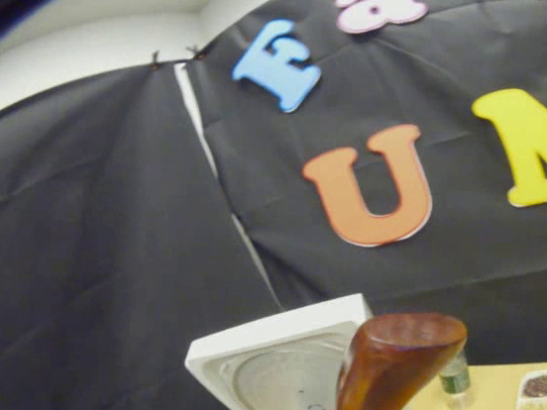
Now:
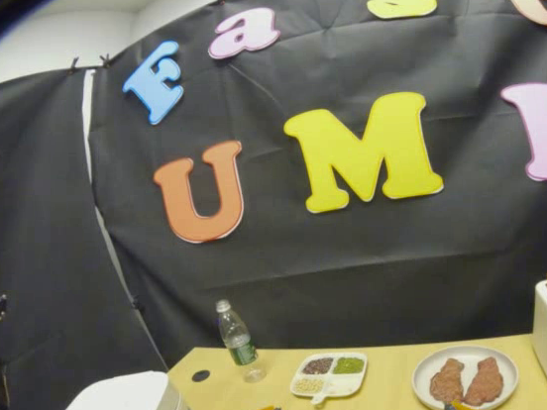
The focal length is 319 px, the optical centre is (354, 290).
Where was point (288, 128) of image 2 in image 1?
[478, 108]
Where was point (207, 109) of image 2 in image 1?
[359, 90]
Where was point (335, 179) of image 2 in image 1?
[541, 168]
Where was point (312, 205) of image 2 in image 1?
[516, 198]
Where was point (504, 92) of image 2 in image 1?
out of view
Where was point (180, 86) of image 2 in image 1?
[314, 67]
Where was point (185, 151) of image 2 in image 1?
[341, 139]
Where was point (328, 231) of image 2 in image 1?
[531, 228]
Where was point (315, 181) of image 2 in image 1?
[518, 171]
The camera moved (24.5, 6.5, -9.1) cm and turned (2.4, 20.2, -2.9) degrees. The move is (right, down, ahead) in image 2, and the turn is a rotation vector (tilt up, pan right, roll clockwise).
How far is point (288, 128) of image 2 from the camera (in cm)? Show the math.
Match in image 1: (478, 108)
Lens distortion: too large to triangulate
Depth ≈ 73.6 cm
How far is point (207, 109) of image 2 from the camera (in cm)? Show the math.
Match in image 1: (359, 90)
Lens distortion: too large to triangulate
Depth ≈ 72.0 cm
